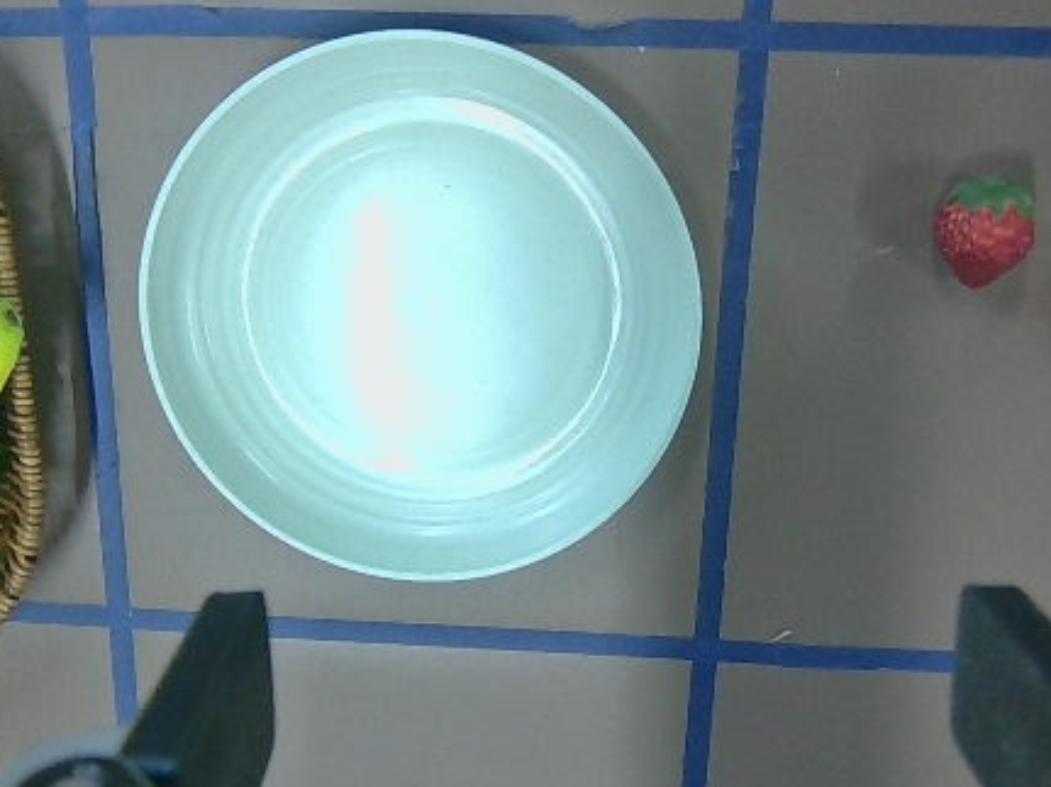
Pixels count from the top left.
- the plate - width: 0.196 meters
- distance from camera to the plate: 0.412 meters
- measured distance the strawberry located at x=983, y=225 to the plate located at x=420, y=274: 0.193 meters
